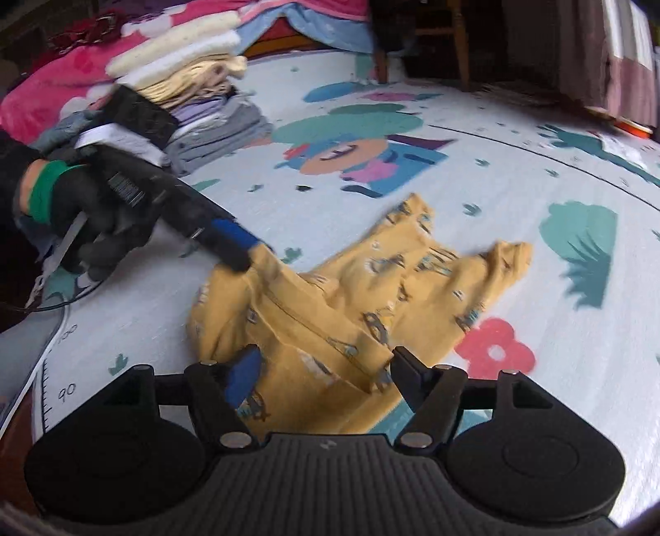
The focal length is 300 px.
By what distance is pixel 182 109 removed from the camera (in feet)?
1.673

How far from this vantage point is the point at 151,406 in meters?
0.061

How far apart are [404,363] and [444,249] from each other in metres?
0.161

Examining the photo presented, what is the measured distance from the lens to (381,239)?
0.824 ft

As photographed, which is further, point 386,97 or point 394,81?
point 394,81

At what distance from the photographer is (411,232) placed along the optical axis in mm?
259

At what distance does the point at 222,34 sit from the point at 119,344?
1.967 ft

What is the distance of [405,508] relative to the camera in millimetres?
38

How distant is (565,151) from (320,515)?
2.016 feet

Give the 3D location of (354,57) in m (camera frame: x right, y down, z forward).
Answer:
(0.111, -0.845, 0.945)

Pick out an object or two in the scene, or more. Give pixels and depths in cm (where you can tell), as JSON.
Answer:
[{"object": "pale play mat", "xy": [474, 173], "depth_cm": 35.8}, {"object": "crumpled mustard-yellow patterned garment", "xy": [330, 313]}]

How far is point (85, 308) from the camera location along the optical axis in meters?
0.299

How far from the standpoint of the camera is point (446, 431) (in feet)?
0.193

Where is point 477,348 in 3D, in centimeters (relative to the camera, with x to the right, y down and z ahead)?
(10.2, 4.7, 18.4)

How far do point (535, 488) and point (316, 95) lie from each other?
1.093m

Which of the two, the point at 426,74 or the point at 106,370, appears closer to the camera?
the point at 106,370

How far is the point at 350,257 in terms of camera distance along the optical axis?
0.790 feet

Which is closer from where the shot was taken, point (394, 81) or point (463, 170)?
point (463, 170)
